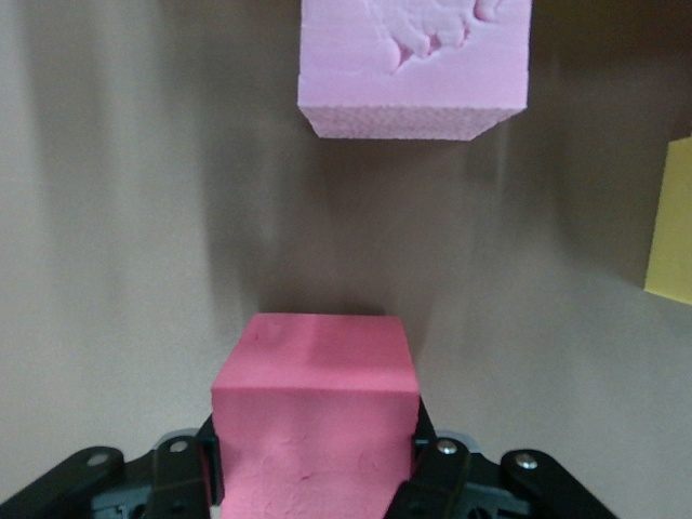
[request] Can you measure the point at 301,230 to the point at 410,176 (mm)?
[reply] Around 49 mm.
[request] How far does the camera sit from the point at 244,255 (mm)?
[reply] It's about 174 mm away.
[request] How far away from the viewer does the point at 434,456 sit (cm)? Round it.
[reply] Around 11 cm.
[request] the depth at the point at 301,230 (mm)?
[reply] Roughly 172 mm from the viewpoint.
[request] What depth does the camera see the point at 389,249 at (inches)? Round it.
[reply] That's 7 in.
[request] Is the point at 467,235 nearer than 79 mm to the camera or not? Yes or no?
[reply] No
